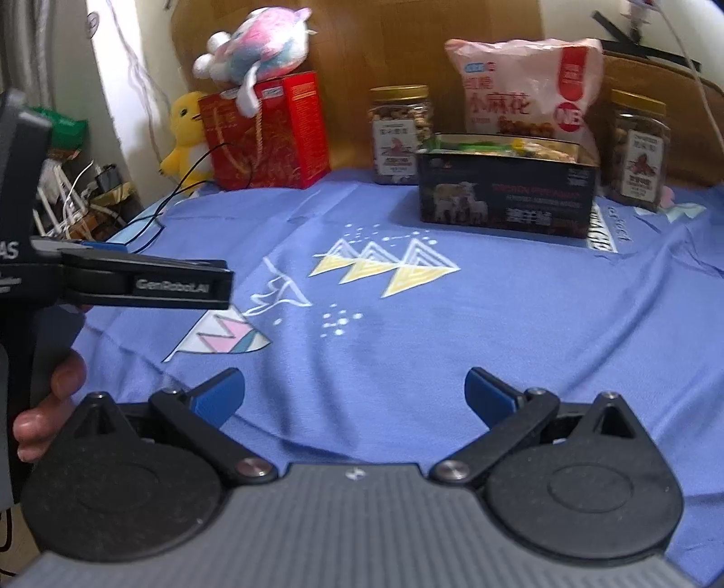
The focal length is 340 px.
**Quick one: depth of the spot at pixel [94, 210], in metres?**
The depth is 0.650 m.

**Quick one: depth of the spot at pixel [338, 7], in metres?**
The depth is 0.423 m.

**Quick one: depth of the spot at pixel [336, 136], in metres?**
The depth is 0.583 m.

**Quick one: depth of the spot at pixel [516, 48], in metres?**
The depth is 0.337 m.

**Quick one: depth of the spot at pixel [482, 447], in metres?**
The depth is 0.062 m.

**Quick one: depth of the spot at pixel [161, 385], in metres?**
The depth is 0.232 m.

